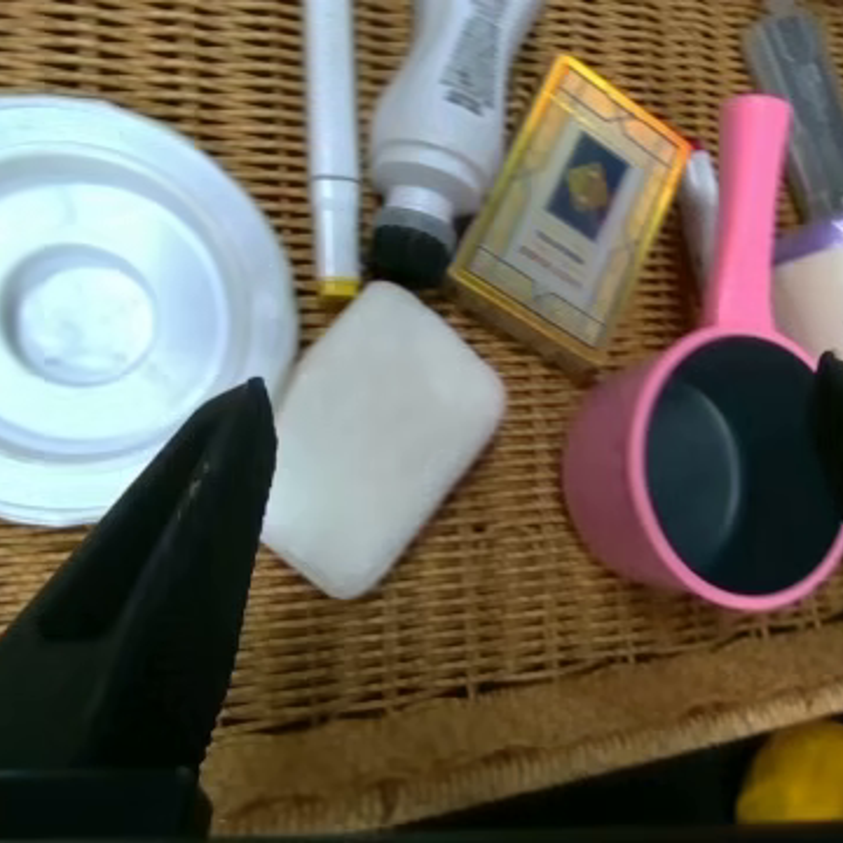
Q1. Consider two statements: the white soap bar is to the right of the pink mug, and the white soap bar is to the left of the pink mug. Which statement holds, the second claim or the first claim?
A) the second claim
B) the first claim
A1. A) the second claim

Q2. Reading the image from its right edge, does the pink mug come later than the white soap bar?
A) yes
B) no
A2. B) no

